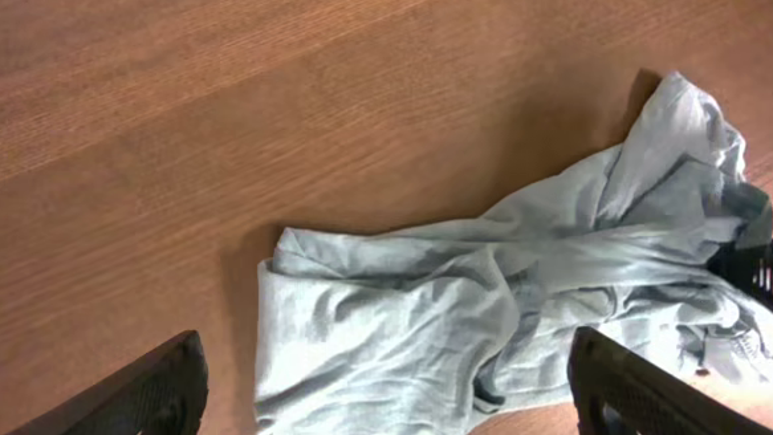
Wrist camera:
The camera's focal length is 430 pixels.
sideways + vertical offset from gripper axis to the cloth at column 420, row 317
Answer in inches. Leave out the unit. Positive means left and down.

[-0.9, 6.1]

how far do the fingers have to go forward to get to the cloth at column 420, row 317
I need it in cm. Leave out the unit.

18.8

